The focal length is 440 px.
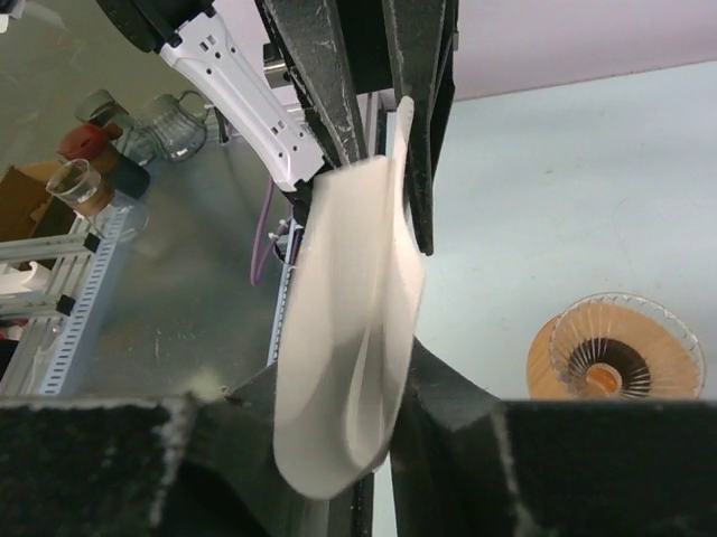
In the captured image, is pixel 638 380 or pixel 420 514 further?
pixel 638 380

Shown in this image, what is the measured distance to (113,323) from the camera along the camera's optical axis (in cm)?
68.5

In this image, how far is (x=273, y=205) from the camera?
2.373ft

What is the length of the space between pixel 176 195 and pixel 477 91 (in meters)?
0.579

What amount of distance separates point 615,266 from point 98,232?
2.757 ft

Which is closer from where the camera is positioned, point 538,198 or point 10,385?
point 538,198

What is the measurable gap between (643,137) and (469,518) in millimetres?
719

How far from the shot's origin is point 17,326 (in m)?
0.760

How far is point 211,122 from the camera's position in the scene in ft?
2.830

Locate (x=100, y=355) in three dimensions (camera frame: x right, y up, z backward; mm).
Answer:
(-401, -128, -661)

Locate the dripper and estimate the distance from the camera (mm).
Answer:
(616,360), 355 mm

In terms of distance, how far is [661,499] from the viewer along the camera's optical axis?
0.029 metres

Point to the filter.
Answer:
[348, 337]

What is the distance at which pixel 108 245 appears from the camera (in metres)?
0.779

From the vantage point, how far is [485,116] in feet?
2.307

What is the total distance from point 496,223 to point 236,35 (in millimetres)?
524

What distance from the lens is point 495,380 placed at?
498mm

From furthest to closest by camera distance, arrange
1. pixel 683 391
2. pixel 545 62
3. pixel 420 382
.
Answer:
pixel 545 62 → pixel 683 391 → pixel 420 382

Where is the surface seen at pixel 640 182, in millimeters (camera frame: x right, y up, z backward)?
(366, 117, -574)
